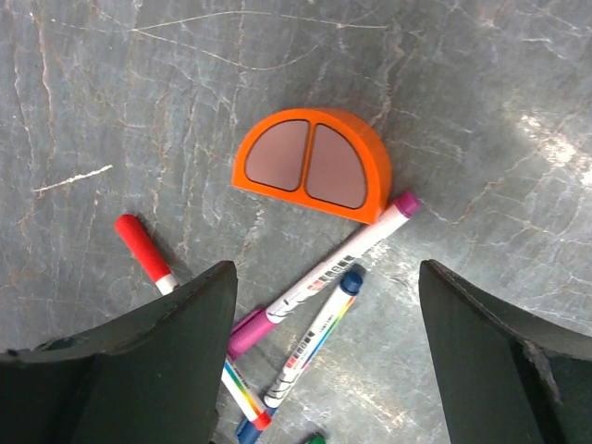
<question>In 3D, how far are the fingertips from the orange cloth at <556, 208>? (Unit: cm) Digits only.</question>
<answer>no orange cloth in this image</answer>
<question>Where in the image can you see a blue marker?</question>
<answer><312, 343></answer>
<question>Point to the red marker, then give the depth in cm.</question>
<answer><145, 250>, 22.3 centimetres</answer>
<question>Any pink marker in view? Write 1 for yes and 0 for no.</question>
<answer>1</answer>
